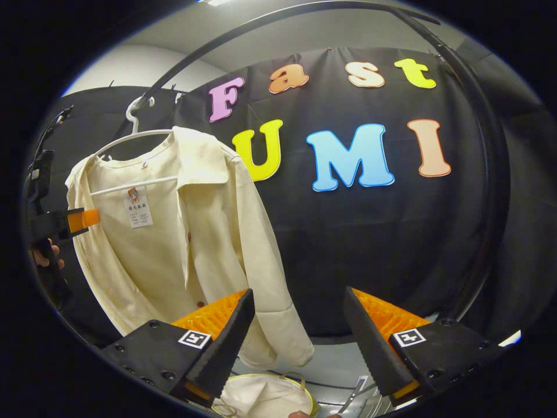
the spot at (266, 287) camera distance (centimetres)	30.0
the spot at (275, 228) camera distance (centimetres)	87.6
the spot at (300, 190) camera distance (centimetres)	81.7
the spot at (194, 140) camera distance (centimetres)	24.8
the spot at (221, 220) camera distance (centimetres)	27.2
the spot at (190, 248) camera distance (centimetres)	24.7
